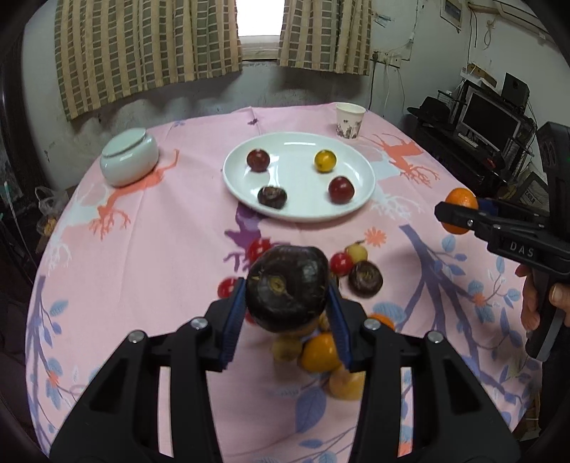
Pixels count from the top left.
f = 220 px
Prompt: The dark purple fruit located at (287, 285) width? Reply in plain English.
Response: The true width of the dark purple fruit located at (287, 285) is 0.040 metres.

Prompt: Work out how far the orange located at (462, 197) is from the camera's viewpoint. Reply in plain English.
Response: The camera sees the orange located at (462, 197) at a depth of 0.148 metres.

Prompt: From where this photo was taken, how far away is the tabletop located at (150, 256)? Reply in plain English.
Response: The range from the camera to the tabletop located at (150, 256) is 0.252 metres.

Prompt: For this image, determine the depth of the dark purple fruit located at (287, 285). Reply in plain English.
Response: In camera coordinates, the dark purple fruit located at (287, 285) has a depth of 0.101 metres.

